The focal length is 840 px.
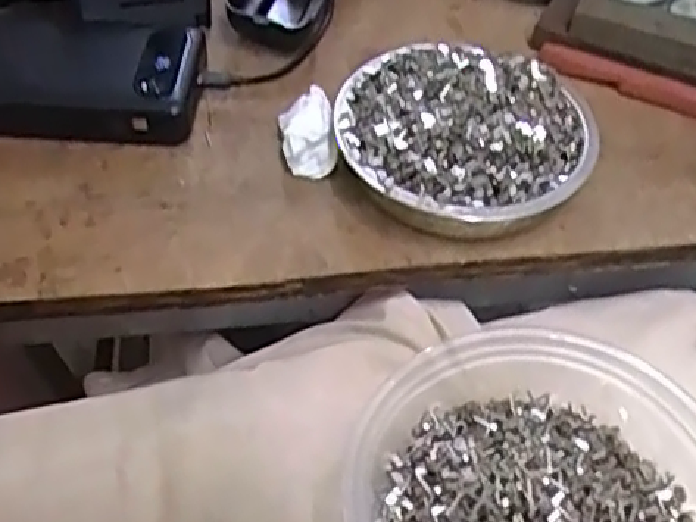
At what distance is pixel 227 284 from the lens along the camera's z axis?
368 mm

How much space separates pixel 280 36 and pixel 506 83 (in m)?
0.13

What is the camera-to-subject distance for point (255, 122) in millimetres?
431

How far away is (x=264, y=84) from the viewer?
43.7 cm

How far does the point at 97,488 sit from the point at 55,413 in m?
0.05

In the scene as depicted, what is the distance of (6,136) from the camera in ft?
1.41

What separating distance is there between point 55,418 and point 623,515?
234mm

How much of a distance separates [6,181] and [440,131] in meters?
0.21

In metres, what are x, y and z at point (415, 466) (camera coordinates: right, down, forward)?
(0.025, 0.076, 0.312)

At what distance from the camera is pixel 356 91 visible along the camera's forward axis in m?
0.41

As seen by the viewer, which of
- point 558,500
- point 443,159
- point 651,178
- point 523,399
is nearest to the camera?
point 558,500

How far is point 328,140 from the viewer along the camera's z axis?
39.6cm

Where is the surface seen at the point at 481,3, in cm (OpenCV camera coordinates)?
(8.1, -15.5, 50.8)

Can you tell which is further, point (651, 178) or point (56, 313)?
point (651, 178)

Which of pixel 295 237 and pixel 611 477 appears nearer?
pixel 611 477

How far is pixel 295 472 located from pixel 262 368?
59mm

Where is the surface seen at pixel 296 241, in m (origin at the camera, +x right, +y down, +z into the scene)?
(-0.024, -0.009, 0.387)

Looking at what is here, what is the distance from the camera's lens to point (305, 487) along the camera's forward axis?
334mm

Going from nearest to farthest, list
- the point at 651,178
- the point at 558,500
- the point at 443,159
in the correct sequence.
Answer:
the point at 558,500, the point at 443,159, the point at 651,178

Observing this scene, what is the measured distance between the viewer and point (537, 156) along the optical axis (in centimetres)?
39.5

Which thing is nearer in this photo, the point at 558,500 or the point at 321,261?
the point at 558,500

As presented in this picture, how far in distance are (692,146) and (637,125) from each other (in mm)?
29

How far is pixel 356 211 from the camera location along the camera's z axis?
0.39m
